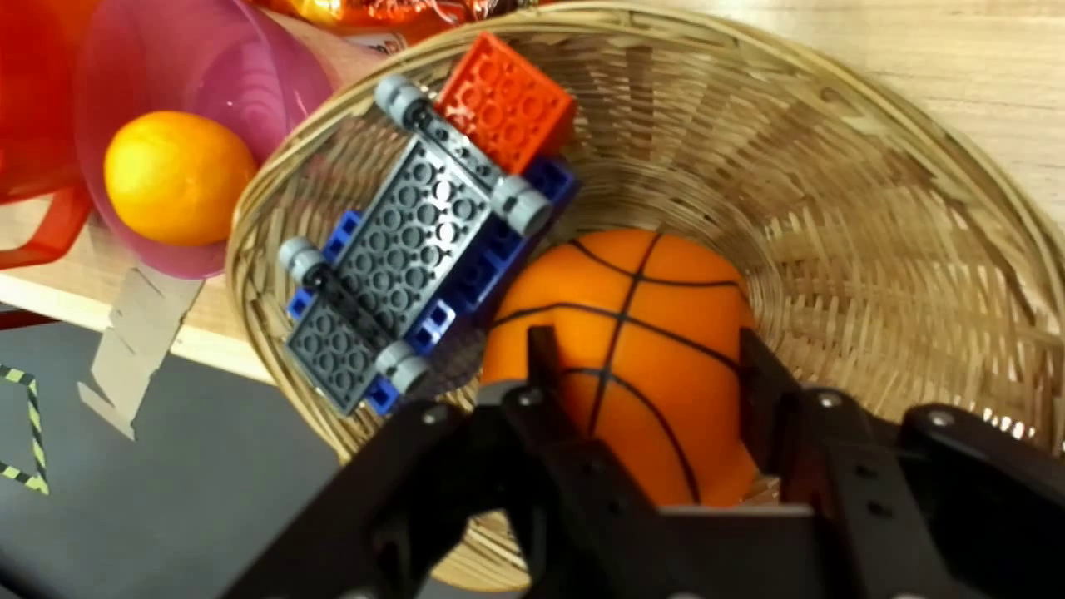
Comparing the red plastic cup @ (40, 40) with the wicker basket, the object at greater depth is the red plastic cup.
